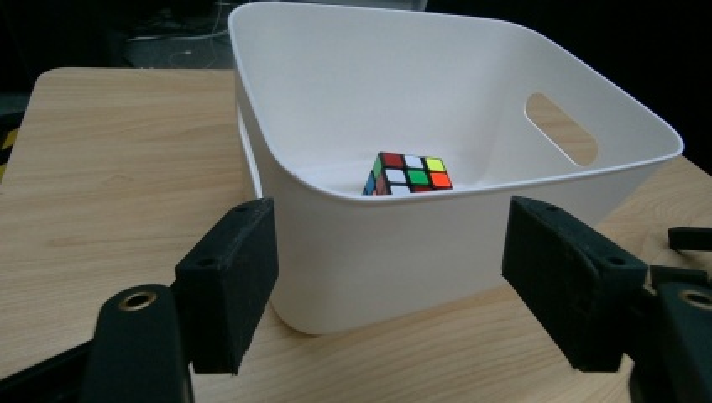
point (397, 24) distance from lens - 28.1 centimetres
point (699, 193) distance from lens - 47.7 centimetres
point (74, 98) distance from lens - 35.6 centimetres
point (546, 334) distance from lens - 28.4 centimetres
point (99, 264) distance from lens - 24.8 centimetres
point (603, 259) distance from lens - 6.8 centimetres
